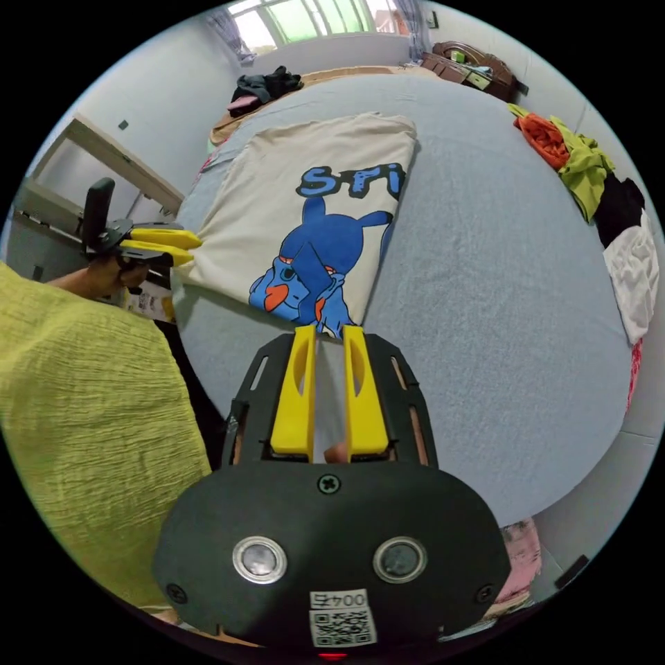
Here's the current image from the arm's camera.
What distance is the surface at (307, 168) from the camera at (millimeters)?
200
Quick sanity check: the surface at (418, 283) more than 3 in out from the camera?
Yes.
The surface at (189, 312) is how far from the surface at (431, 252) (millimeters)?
316
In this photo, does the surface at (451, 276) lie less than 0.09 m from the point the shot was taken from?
No.
